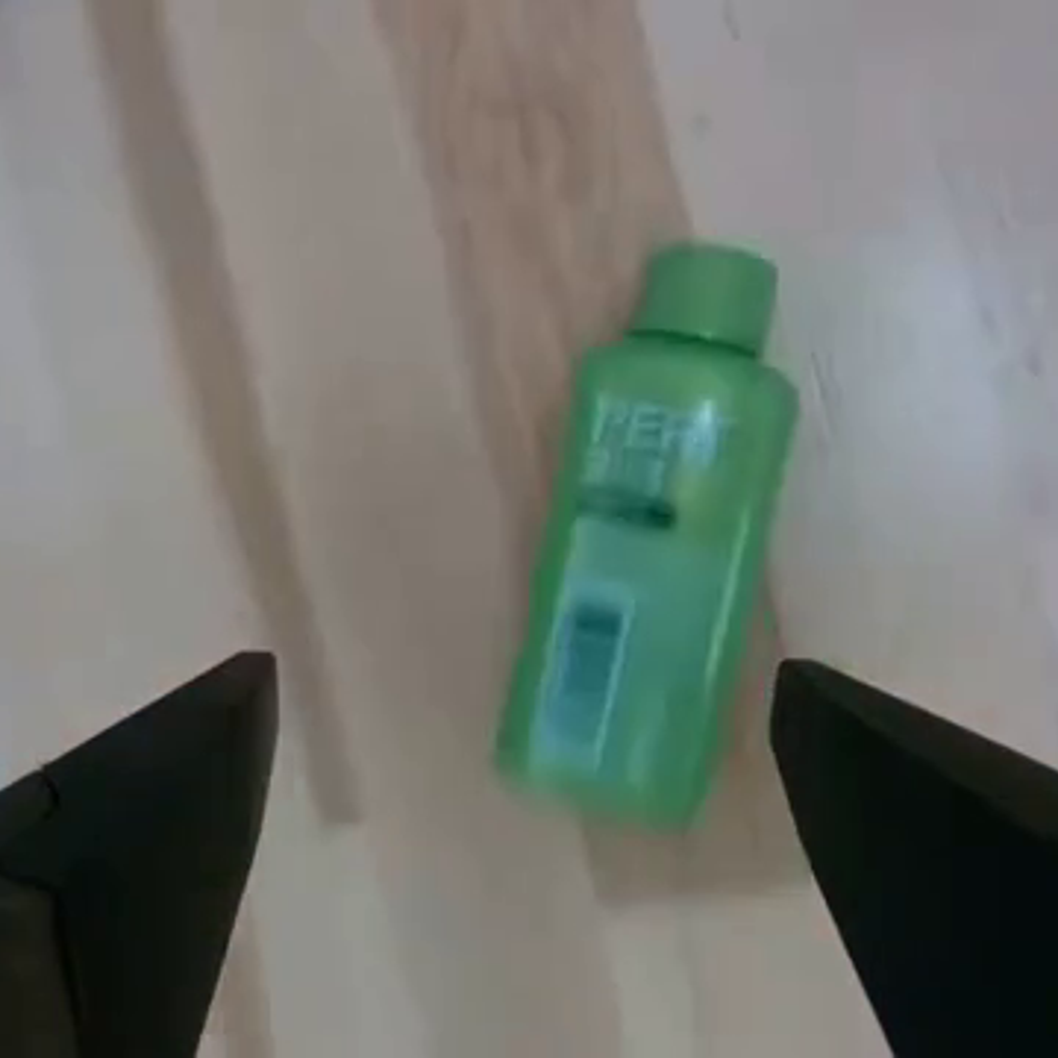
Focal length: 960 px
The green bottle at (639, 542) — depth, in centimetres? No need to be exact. roughly 16 cm
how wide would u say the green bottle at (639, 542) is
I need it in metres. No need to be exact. roughly 0.04 m
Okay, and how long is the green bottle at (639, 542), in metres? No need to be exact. roughly 0.09 m
